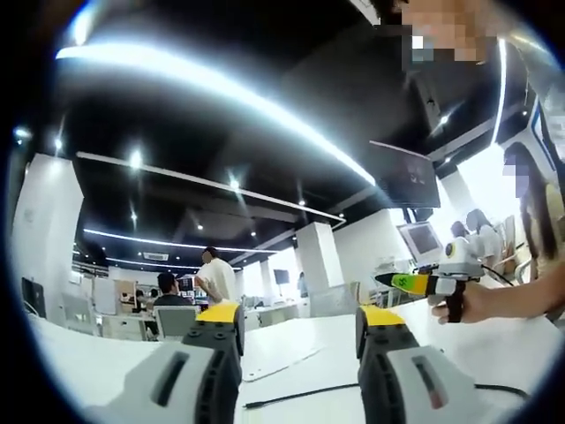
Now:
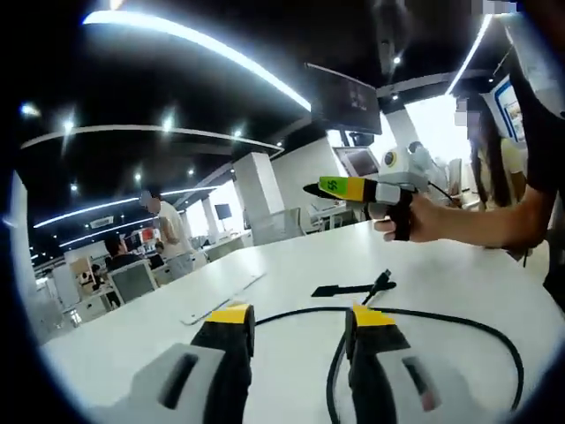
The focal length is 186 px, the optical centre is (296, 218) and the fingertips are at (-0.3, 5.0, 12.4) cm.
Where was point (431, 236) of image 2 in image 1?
[480, 316]
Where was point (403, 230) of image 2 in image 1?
[456, 314]
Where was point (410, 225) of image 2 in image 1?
[462, 309]
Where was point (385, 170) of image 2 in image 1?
[445, 261]
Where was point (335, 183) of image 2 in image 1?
[405, 280]
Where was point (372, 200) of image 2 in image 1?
[432, 293]
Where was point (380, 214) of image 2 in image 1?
[437, 301]
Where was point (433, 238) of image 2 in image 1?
[483, 318]
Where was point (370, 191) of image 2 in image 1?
[432, 285]
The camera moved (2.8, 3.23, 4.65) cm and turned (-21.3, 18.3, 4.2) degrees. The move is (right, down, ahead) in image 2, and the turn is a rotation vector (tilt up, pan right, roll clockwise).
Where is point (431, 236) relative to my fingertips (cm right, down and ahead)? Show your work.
In image 1: (480, 316)
Lens distortion: too large to triangulate
Depth by eye ≈ 23.6 cm
Right of the camera ≈ 21.1 cm
Down from the camera ≈ 2.8 cm
Offset = (right, down, depth) - fingertips = (21.1, 2.8, 23.6) - (-0.3, 5.0, 12.4) = (21.4, -2.2, 11.2) cm
Is that point where the fingertips would close? no
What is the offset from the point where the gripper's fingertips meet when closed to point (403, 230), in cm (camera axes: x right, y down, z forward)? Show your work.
In image 1: (456, 314)
Lens distortion: too large to triangulate
Depth by eye ≈ 26.3 cm
Right of the camera ≈ 17.1 cm
Down from the camera ≈ 1.9 cm
Offset = (right, down, depth) - fingertips = (17.1, 1.9, 26.3) - (-0.3, 5.0, 12.4) = (17.4, -3.1, 13.9) cm
Is that point where the fingertips would close? no
